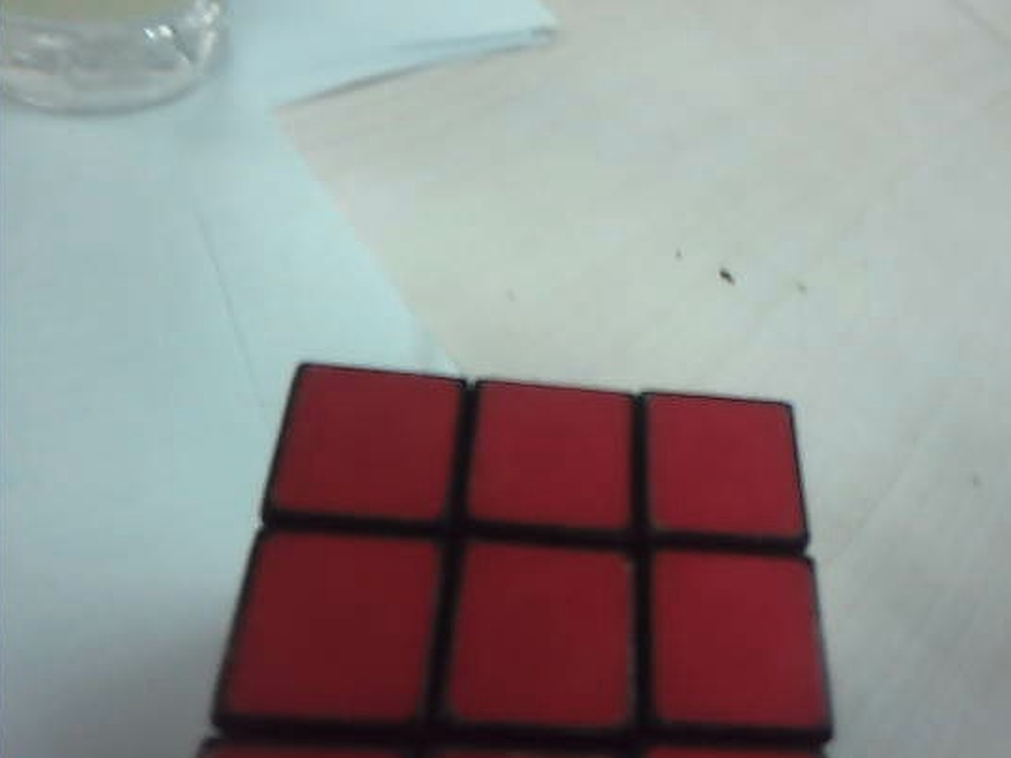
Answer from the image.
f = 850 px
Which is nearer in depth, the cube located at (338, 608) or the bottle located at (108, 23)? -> cube
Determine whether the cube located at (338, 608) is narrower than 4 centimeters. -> yep
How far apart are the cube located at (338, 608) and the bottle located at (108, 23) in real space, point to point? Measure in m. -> 0.159
